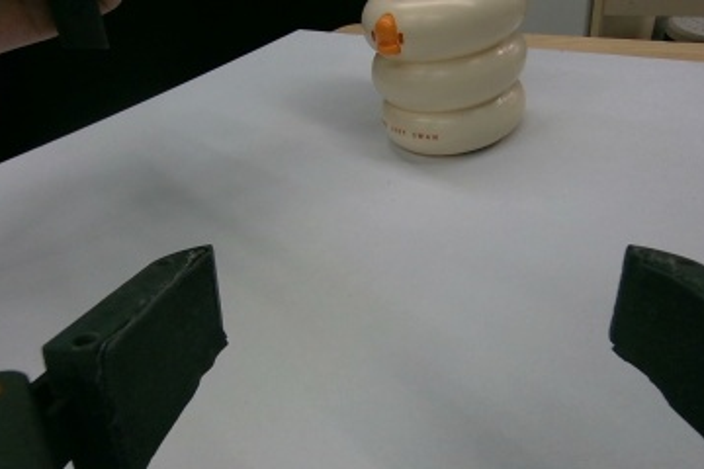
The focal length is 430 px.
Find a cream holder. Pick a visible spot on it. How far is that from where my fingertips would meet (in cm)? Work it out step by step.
Where the fingertips would meet: pixel (409, 266), depth ≈ 11.2 cm
Cream holder: pixel (448, 43), depth ≈ 23.8 cm
Ahead = object depth - fingertip depth = 23.8 - 11.2 = 12.6 cm
Right of the fingertips ≈ 3.2 cm
Down from the fingertips ≈ -11.6 cm
Distance = √(ahead² + right² + down²) = √(12.6² + 3.2² + (-11.6)²) = 17.4 cm
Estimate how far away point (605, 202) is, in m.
0.229
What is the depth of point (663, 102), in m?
0.295
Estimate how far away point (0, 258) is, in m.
0.298
